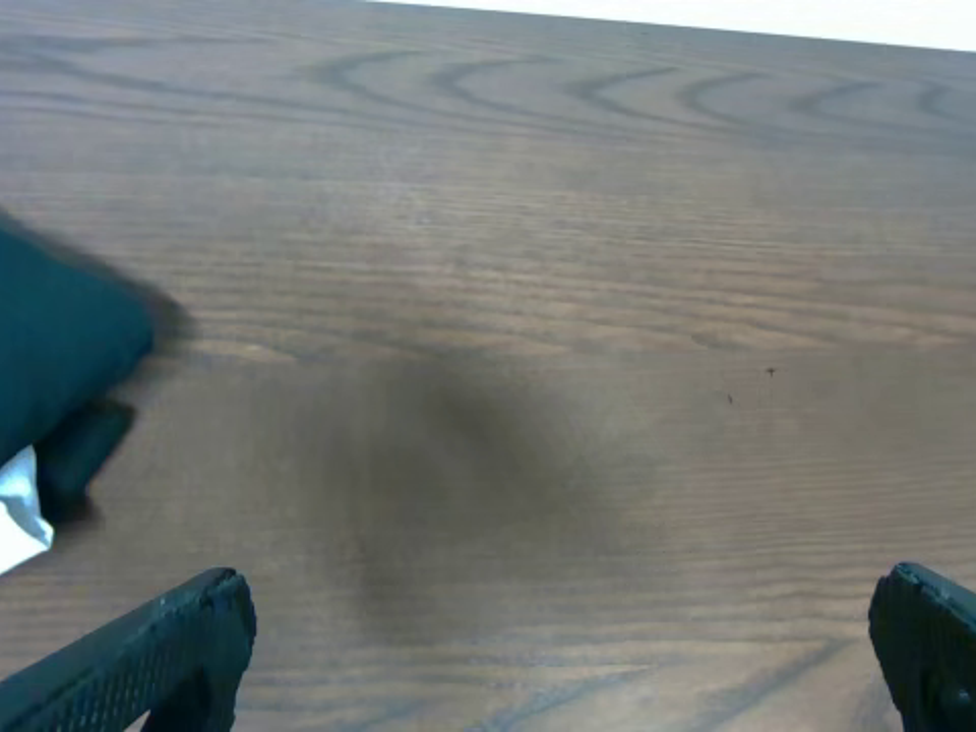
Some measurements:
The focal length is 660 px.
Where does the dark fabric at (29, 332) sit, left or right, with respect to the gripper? left
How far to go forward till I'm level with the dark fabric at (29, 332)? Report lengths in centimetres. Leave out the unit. 18.2
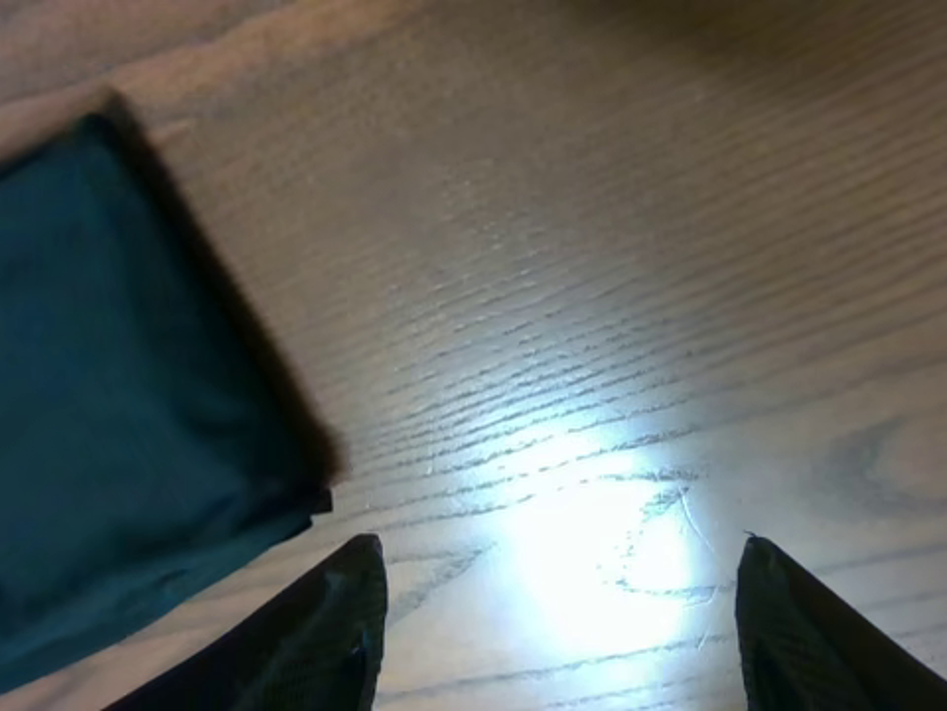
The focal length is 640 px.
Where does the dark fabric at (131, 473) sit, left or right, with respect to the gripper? left
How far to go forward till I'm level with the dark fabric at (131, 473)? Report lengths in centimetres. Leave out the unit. 12.0
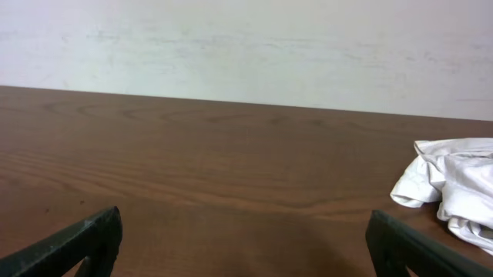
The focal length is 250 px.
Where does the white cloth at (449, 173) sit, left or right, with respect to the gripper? right
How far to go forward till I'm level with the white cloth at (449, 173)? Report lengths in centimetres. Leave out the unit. 20.5
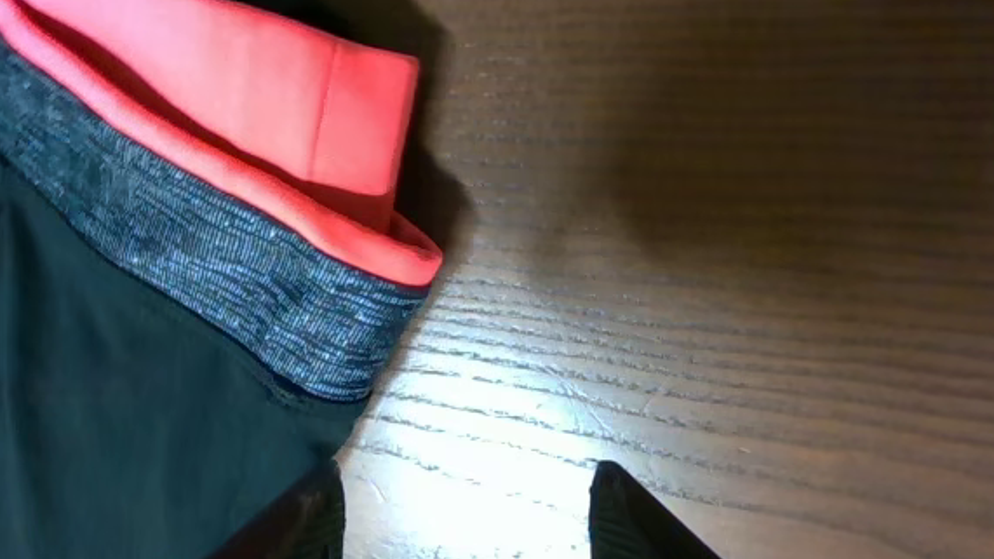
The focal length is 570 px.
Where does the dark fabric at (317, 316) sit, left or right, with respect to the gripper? left
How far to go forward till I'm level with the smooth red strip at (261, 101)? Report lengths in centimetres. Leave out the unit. 5.3
